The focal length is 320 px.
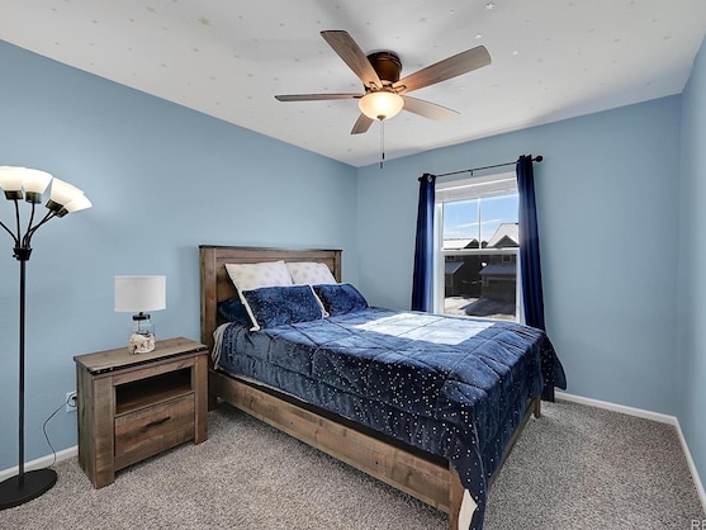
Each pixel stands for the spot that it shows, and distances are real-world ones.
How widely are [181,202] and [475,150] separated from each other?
2.97 meters

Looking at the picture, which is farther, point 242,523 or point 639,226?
point 639,226

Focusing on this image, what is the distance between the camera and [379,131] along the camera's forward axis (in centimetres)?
319

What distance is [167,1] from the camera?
164 centimetres

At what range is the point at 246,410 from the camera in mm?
2499

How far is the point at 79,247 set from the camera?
7.33 feet

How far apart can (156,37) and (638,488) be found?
3.79 metres

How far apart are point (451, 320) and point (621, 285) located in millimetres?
1457

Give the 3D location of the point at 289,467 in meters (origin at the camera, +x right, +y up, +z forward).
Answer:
(-0.39, -1.28, 2.01)

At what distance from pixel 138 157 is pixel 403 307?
3070 millimetres

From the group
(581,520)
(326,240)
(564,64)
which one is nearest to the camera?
(581,520)

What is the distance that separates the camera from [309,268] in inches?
137

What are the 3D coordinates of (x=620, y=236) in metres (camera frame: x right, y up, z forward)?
(2.30, 0.24, 2.60)

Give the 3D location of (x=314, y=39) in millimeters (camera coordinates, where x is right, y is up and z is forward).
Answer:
(-217, 1325, 1885)

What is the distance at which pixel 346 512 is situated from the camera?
5.33 feet

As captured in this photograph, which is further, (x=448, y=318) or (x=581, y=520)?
(x=448, y=318)

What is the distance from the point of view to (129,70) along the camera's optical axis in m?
2.26

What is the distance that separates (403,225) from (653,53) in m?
2.58

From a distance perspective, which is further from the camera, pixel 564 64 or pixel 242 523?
pixel 564 64

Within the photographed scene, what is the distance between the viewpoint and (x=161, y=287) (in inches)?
83.7

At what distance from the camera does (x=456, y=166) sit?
3554 millimetres

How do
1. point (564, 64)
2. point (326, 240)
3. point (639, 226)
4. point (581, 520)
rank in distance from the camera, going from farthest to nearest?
1. point (326, 240)
2. point (639, 226)
3. point (564, 64)
4. point (581, 520)

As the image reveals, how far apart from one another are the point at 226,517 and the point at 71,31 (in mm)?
2793
